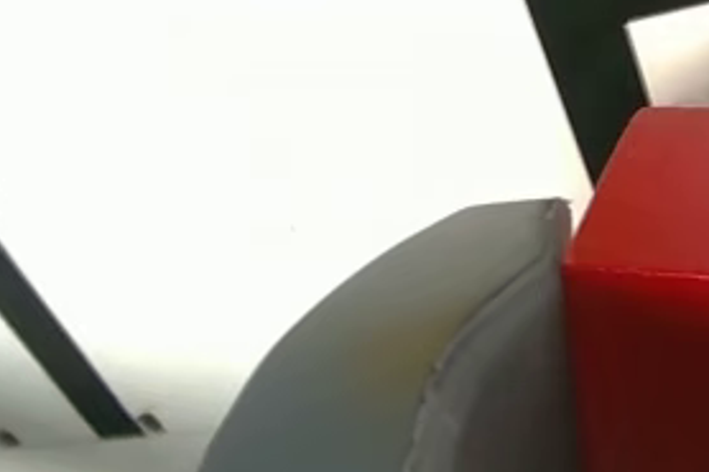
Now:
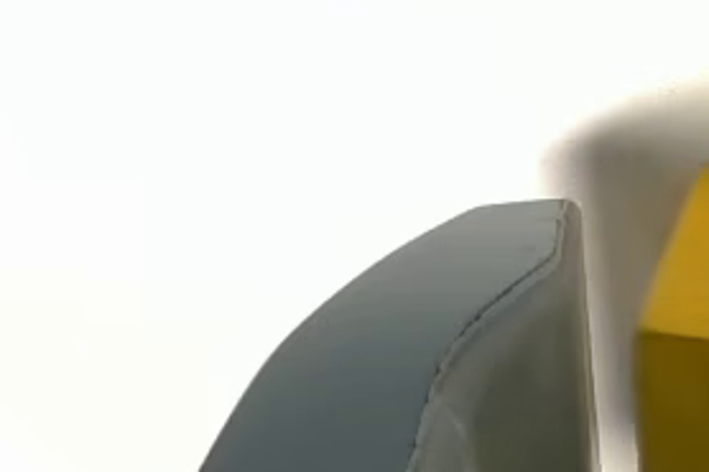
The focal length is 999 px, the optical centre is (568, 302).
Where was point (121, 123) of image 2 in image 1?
out of view
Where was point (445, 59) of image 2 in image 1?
out of view
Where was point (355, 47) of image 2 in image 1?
out of view
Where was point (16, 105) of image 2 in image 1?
out of view
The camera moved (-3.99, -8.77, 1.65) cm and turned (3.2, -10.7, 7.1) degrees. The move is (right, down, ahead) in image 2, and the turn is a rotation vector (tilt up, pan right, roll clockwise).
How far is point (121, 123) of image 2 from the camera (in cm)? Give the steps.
Match in image 1: out of view, so can't triangulate
Estimated depth ≈ 17.9 cm
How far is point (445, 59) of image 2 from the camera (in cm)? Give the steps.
Match in image 1: out of view, so can't triangulate
Estimated depth ≈ 15.0 cm
